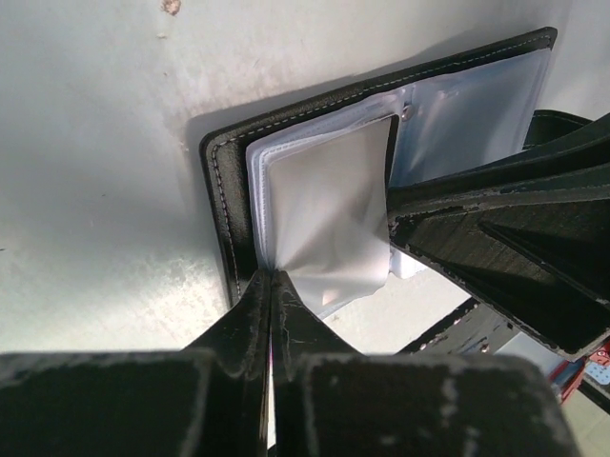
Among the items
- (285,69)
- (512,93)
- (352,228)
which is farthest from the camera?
(512,93)

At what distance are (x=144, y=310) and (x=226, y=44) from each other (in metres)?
0.09

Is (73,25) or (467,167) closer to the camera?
(73,25)

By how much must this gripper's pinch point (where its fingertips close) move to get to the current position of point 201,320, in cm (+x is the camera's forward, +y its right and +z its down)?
(0.8, -2.8, 1.7)

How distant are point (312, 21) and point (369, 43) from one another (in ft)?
0.08

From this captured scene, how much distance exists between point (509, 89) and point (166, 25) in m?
0.14

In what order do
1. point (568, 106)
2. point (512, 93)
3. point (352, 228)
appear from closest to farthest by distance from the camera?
point (352, 228) → point (512, 93) → point (568, 106)

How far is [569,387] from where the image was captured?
2.313 ft

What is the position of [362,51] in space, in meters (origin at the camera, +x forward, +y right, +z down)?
(0.132, 0.018, -0.056)

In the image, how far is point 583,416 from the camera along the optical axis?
3583 millimetres

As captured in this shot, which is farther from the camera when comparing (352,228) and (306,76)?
(352,228)

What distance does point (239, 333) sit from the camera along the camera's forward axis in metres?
0.09

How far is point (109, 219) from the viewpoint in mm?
112

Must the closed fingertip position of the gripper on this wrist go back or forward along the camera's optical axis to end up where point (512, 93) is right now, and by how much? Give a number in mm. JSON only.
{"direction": "forward", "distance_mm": 31}

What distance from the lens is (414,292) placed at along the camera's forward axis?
0.25 metres

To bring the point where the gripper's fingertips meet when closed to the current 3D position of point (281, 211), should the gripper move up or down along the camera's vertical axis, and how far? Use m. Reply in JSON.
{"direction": "up", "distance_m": 0.024}

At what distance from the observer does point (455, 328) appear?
1.045 feet

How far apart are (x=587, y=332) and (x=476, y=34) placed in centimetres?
11.4

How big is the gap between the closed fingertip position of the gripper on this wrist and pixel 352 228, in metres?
0.04

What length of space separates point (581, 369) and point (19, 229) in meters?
0.83

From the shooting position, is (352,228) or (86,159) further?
(352,228)

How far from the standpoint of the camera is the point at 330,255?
0.16 metres

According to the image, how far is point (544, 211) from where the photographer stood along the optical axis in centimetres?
14.3

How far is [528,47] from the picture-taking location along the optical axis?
0.565 feet

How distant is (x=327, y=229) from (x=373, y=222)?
0.02 metres

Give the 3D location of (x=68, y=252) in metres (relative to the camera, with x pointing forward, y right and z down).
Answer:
(0.111, -0.067, 0.007)

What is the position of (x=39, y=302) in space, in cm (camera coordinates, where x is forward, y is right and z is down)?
(11.3, -7.8, 2.2)
